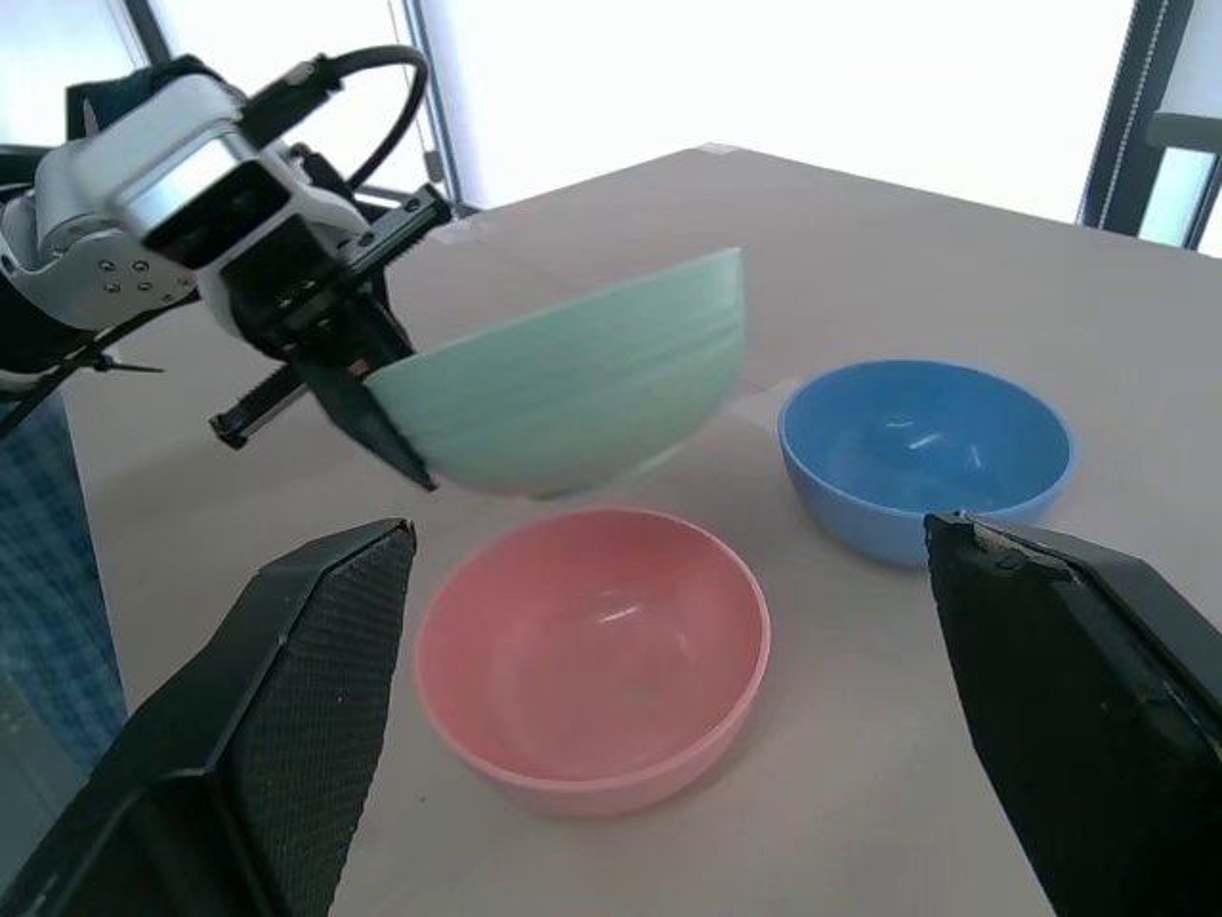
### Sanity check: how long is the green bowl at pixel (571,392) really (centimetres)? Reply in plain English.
Tip to tip, the green bowl at pixel (571,392) measures about 11.5 centimetres.

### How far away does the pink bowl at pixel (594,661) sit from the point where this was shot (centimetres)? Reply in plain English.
Looking through the camera, the pink bowl at pixel (594,661) is about 31.3 centimetres away.

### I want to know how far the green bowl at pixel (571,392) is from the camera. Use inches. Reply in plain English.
Relative to the camera, the green bowl at pixel (571,392) sits at a depth of 9.1 inches.

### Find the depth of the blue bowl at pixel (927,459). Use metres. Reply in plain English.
The distance between the lens and the blue bowl at pixel (927,459) is 0.397 metres.

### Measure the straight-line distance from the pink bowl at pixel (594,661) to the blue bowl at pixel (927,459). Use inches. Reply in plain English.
The vector from the pink bowl at pixel (594,661) to the blue bowl at pixel (927,459) has a length of 8.3 inches.

